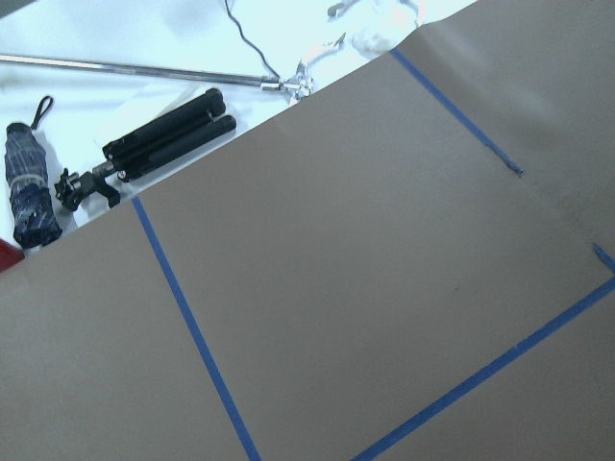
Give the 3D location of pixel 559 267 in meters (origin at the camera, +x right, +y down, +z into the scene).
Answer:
(0.259, 0.035, 0.459)

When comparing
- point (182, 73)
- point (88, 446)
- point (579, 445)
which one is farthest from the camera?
point (182, 73)

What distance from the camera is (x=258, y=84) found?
749 millimetres

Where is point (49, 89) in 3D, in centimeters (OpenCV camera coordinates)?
(-47.5, -26.4, 81.9)

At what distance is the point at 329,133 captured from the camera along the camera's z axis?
57.2 cm

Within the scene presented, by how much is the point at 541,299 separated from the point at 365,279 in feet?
0.579

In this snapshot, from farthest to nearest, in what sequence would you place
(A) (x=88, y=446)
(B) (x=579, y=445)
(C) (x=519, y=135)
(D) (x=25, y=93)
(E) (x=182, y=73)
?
(D) (x=25, y=93) → (E) (x=182, y=73) → (C) (x=519, y=135) → (A) (x=88, y=446) → (B) (x=579, y=445)

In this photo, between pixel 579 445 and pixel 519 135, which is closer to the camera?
pixel 579 445

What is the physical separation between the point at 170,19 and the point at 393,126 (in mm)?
557

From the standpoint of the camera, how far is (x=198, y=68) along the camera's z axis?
0.801m

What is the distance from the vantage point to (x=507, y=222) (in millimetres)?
488

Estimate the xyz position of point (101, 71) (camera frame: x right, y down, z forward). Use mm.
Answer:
(-370, -289, 798)

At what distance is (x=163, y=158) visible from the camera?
0.694m

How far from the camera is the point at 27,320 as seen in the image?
519 millimetres

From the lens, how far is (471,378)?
0.426 metres

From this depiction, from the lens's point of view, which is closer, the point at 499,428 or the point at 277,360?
the point at 499,428

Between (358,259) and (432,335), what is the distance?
0.363ft

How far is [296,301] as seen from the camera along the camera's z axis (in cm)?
48.4

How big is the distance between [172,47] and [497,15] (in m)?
0.559

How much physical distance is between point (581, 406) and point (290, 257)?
12.40 inches

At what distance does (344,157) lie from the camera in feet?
1.816

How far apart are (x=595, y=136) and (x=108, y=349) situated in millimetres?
603
